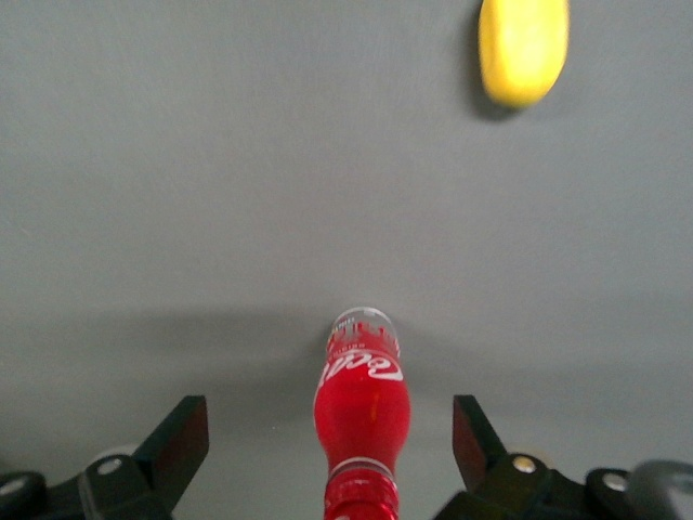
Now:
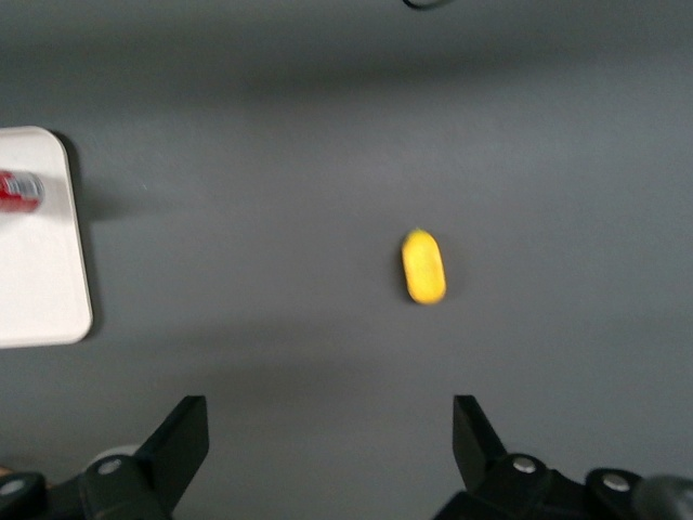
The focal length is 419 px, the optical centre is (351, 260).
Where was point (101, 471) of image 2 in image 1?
on the gripper
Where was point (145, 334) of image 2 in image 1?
[13, 133]
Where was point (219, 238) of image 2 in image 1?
out of view
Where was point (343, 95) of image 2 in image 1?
out of view
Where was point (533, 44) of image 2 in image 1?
out of view
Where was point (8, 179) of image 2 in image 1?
out of view
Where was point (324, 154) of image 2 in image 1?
out of view
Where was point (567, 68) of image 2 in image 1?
out of view
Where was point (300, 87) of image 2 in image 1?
out of view
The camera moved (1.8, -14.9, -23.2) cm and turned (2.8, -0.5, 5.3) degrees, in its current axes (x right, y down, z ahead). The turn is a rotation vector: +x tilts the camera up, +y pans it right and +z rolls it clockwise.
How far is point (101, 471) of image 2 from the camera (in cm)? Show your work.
Match in image 1: it moves with the camera, so can't triangulate
Depth by eye: about 9.5 cm
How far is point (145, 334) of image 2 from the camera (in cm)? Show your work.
Match in image 1: (13, 133)
Lens distortion: small
Corrected for the turn = (13, 133) rotated by (-2.8, 0.5, -5.3) degrees = (14, 187)
Shift in y = 187 - 334 = -147 px
Pixels from centre = 187 - 260 = -73 px
Depth = (focal length * move down - pixels from centre * move ahead) / shift = (419 * (-14.9) - (-73) * (-23.2)) / (-147) = (-6243.1 - 1693.6) / (-147) = -7936.7 / (-147) = 54.0 cm
